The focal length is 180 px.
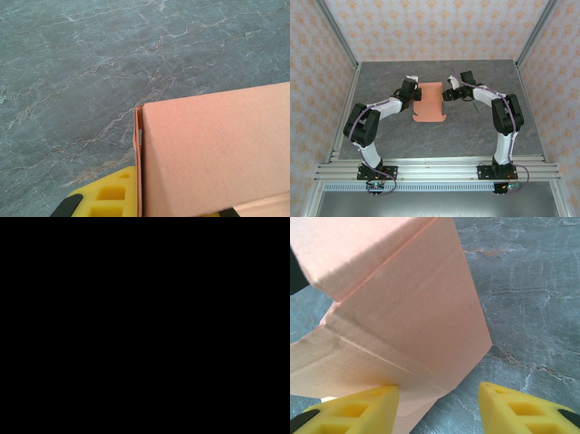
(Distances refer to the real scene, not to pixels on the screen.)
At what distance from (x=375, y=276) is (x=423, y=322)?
28mm

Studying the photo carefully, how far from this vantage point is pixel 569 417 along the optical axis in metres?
0.06

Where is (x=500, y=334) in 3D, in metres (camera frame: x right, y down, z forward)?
(0.057, 0.010, 0.157)

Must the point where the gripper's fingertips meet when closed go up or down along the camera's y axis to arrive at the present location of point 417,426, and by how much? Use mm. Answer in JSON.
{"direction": "down", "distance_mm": 66}

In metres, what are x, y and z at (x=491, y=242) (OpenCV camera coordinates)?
(0.058, -0.087, 0.186)

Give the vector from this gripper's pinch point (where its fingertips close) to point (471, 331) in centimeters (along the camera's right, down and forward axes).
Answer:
(2.0, -3.1, 1.1)

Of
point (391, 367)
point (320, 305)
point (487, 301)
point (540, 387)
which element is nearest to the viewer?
point (391, 367)

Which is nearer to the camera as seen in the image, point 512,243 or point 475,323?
point 475,323

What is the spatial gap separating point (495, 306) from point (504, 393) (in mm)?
104

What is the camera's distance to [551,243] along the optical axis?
15.6 cm

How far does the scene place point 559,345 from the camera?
13.4 cm

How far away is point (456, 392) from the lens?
0.535 feet

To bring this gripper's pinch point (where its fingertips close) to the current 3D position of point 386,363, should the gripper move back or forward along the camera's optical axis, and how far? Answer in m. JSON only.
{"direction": "back", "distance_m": 0.020}

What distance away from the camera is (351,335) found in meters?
0.06

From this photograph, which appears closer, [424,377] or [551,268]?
[424,377]

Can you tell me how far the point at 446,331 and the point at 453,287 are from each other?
0.91 inches

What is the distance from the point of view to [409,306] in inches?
2.52

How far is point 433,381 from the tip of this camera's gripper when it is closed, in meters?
0.01

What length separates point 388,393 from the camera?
8.0cm

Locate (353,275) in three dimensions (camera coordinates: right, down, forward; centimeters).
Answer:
(-2.3, -1.3, 4.8)

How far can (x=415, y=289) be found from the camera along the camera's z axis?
6.2cm

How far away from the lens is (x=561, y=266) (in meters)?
0.15

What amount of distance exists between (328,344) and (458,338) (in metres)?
0.06

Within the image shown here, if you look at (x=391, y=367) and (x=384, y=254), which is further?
(x=391, y=367)

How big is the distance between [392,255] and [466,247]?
17.0 cm

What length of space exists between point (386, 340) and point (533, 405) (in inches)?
2.44

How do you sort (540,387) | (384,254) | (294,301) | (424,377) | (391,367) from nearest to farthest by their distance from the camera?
1. (384,254)
2. (391,367)
3. (424,377)
4. (540,387)
5. (294,301)
